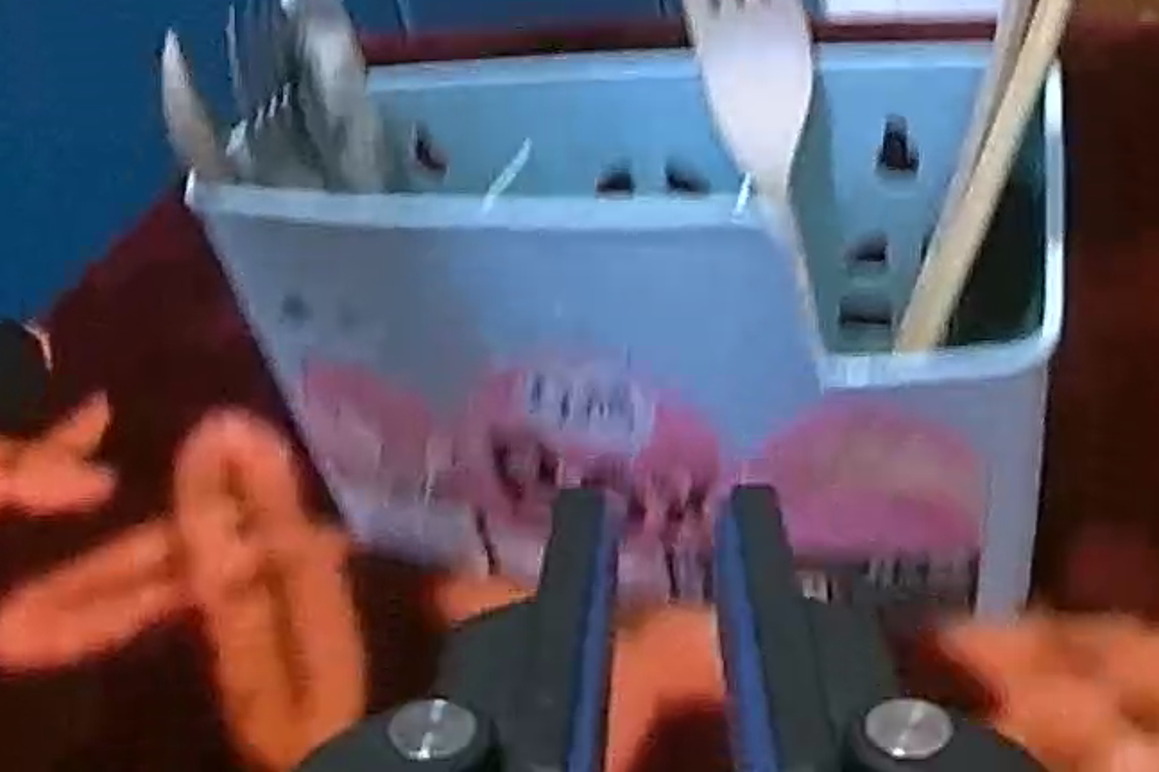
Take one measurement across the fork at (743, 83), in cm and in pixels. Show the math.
Real size ≈ 2.5 cm
Opposite edges: (704, 94), (812, 65)
Size in pixels = √((812 − 704)² + (94 − 65)²) = 112 px
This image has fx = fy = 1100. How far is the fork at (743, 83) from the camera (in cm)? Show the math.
Depth = focal length × real size / size in pixels = 1100 × 2.5 / 112 = 24.6 cm
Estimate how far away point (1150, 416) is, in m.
0.277
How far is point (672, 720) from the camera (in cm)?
22.4
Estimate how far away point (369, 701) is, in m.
0.240
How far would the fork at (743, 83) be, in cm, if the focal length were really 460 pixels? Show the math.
Depth = focal length × real size / size in pixels = 460 × 2.5 / 112 = 10.3 cm
